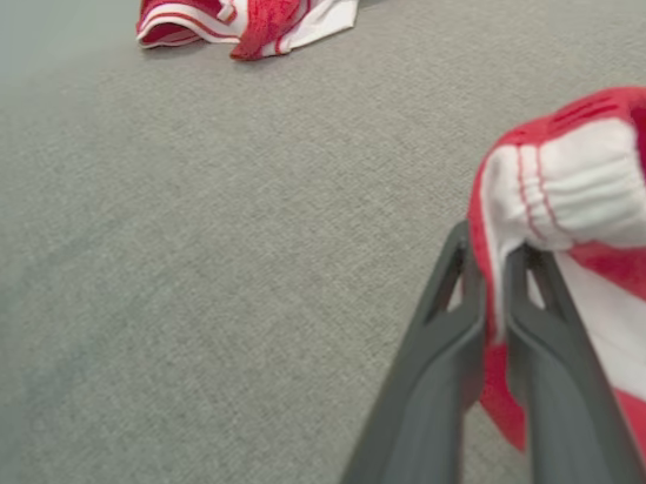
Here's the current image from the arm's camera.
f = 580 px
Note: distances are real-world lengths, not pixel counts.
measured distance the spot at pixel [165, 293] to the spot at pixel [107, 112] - 16 cm
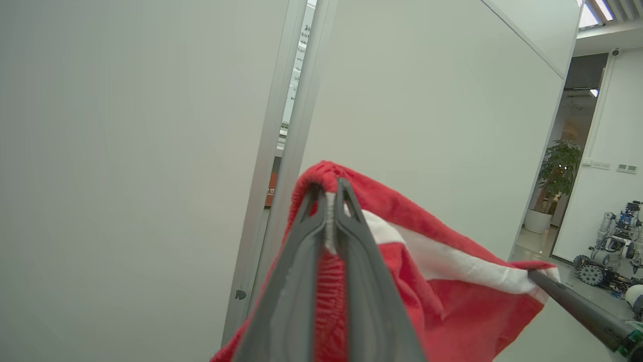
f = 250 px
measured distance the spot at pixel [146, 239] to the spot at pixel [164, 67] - 26 cm
